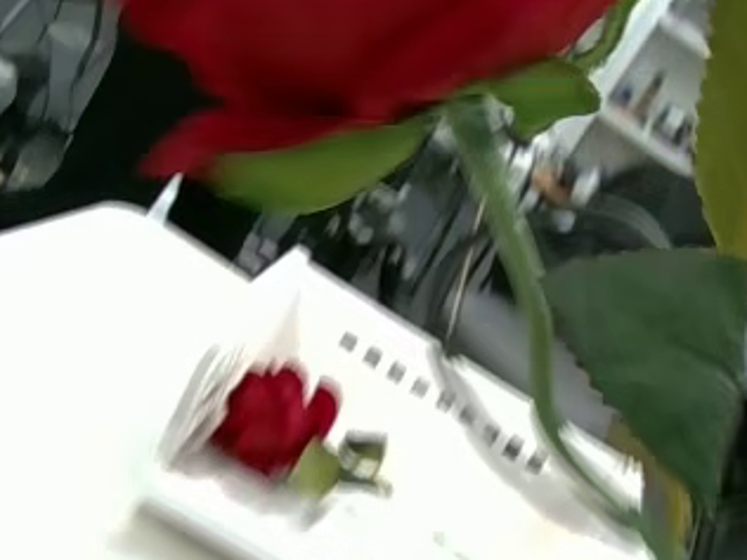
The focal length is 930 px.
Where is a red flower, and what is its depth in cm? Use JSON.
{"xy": [263, 419], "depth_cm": 67.6}
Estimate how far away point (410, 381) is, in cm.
82.3
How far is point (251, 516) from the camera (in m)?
0.654
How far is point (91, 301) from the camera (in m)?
0.777
